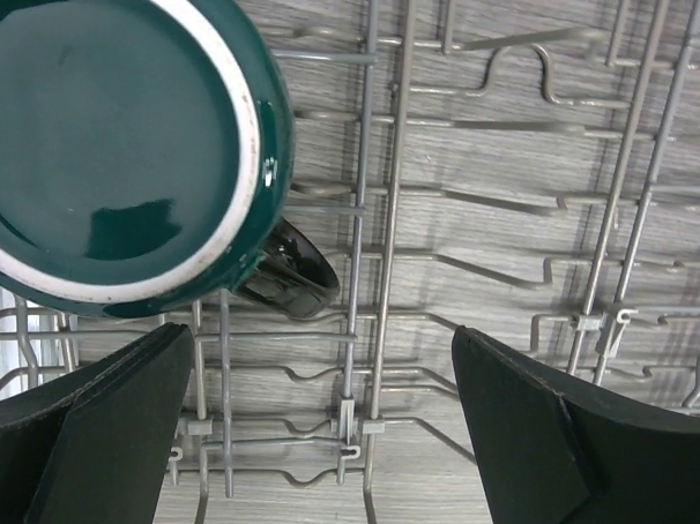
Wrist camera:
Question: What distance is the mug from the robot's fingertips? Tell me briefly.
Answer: Approximately 3.3 inches.

